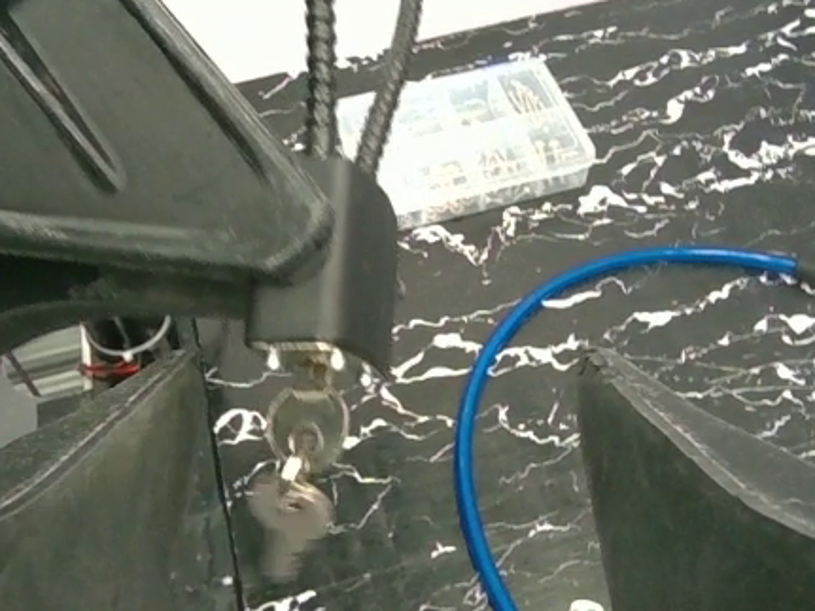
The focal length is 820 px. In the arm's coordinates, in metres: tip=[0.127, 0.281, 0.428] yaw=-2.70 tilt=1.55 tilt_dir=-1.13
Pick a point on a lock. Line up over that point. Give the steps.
Lock: pixel (343, 271)
Spot straight below the gripper: (388, 364)
Offset right in the picture ~ -0.005 m
Offset up in the picture ~ -0.001 m
Picture right, in the arm's axes = (cos(yaw), sin(yaw)) = (cos(-2.70), sin(-2.70)) = (-0.904, -0.427)
Picture up, in the arm's axes = (-sin(yaw), cos(yaw)) = (0.427, -0.904)
Move = offset right * picture right + offset up * picture up = -0.005 * (-0.904, -0.427) + (-0.001) * (0.427, -0.904) = (0.004, 0.003) m
Goal = tip + move = (0.127, 0.281) + (0.004, 0.003) = (0.131, 0.284) m
Distance to move = sqrt(0.004**2 + 0.003**2) = 0.005 m
Lined up before moving (within 0.02 m)? 0.005 < 0.02, so yes
